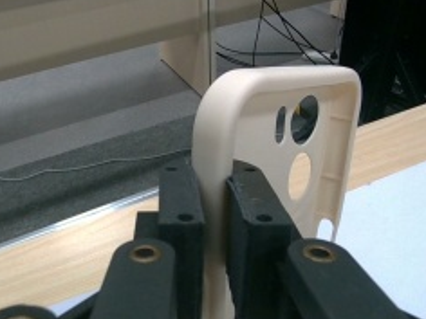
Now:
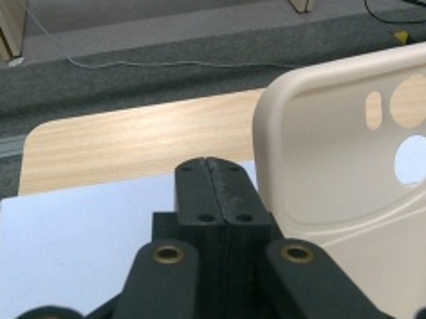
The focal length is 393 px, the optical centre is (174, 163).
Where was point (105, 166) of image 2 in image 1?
[19, 298]
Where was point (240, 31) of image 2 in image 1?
[157, 124]
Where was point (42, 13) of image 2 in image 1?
out of view
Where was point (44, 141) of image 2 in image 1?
out of view
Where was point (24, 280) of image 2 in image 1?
out of view
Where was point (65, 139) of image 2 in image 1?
out of view
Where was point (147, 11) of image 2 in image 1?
[66, 118]
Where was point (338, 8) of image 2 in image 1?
hidden
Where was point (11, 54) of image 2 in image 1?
out of view
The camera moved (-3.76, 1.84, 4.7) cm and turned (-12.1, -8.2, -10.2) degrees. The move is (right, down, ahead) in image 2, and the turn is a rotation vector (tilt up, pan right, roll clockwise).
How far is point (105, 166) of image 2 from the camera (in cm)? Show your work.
In image 1: (19, 298)
Lens distortion: small
Without the rotation = (19, 298) rotated by (12.1, 8.2, 10.2) degrees = (73, 185)
Disparity in x = 73 − 105 = -32 px
Pixels from centre = 73 − 174 = -101 px
Depth = (focal length × move right − pixels from centre × move ahead) ÷ disparity = (393 × (-3.76) − (-101) × 4.7) ÷ (-32) = (-1477.68 − (-474.7)) ÷ (-32) = -1002.98 ÷ (-32) = 31.3 cm
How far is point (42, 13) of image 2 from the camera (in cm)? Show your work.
In image 1: out of view, so can't triangulate
Estimated depth ≈ 164.3 cm
